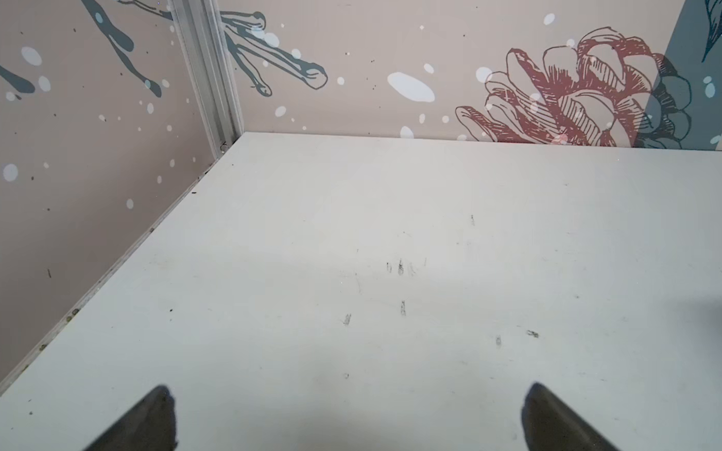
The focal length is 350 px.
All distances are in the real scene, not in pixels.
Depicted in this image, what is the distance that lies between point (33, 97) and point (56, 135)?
0.03 metres

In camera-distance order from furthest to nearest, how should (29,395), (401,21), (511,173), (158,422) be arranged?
(401,21), (511,173), (29,395), (158,422)

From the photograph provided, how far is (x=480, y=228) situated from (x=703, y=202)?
0.695 feet

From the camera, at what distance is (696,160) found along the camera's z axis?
1.256 ft

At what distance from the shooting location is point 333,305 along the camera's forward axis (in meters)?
0.26

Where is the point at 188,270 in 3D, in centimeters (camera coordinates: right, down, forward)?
(-14.5, 3.4, 28.5)

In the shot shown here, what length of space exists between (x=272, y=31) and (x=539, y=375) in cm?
44.9

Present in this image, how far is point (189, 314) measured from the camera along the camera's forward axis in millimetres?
253

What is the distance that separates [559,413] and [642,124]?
1.603 ft

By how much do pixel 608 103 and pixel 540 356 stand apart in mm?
355

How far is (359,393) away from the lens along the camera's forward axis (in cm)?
21.0

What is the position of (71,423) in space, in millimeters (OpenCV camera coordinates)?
(-167, 106, 198)

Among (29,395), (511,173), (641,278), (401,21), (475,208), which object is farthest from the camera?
(401,21)

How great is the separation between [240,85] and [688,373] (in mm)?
528

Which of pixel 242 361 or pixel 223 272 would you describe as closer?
pixel 242 361

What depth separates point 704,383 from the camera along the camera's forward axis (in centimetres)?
21.2

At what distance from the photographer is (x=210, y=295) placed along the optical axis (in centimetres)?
26.5

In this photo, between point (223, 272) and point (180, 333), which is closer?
point (180, 333)

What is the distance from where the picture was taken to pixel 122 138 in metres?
0.35

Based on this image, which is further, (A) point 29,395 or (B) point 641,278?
(B) point 641,278

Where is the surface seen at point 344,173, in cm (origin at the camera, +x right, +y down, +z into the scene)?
(-1.9, -5.6, 38.8)

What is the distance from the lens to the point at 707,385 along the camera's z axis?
0.21 m

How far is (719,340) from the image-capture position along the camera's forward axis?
23.1 cm
